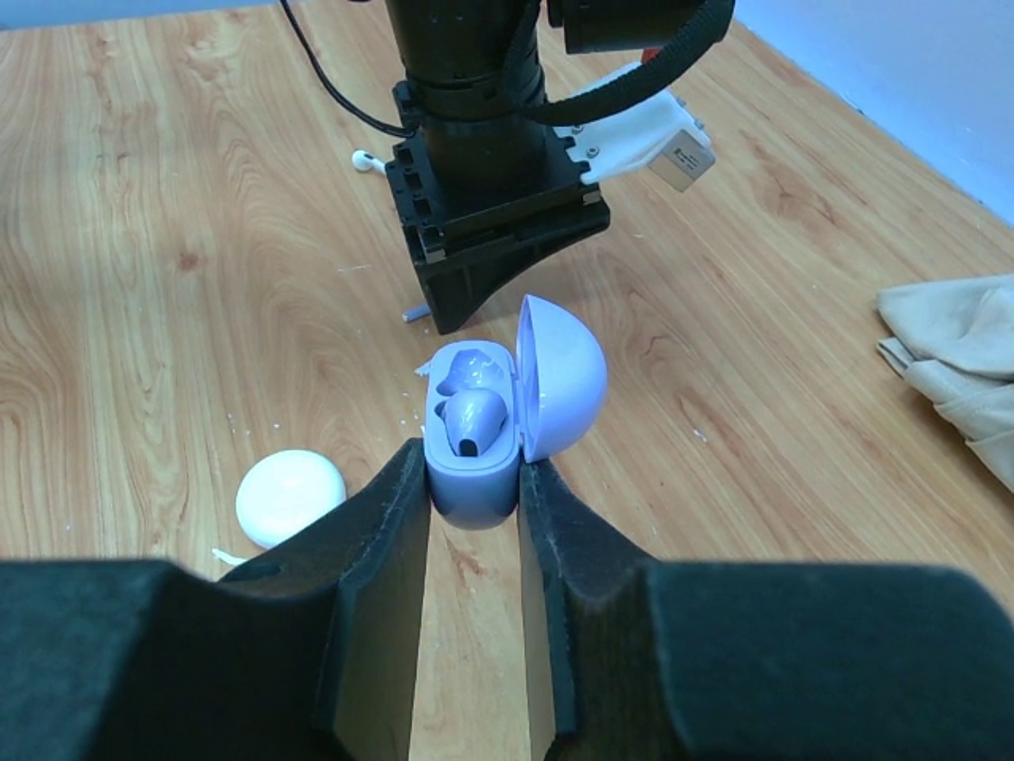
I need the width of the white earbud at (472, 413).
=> Approximately 1.4 cm
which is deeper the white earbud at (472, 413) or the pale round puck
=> The pale round puck
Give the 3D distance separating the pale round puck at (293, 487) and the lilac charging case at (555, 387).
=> Approximately 20.1 cm
